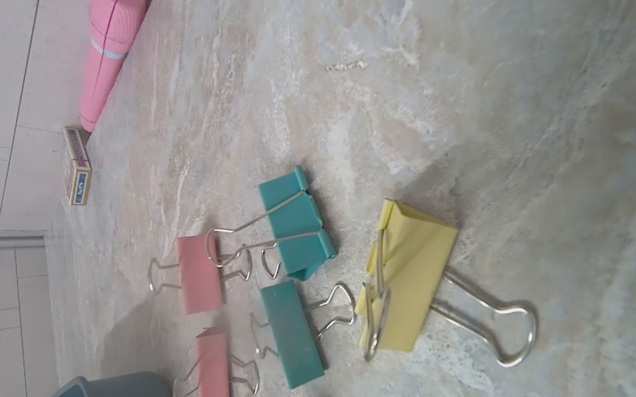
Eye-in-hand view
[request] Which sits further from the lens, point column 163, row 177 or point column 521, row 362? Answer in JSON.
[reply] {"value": "point column 163, row 177"}
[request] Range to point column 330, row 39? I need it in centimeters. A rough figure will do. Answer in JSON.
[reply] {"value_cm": 20}
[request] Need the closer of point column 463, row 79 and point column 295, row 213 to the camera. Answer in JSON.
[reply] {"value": "point column 463, row 79"}
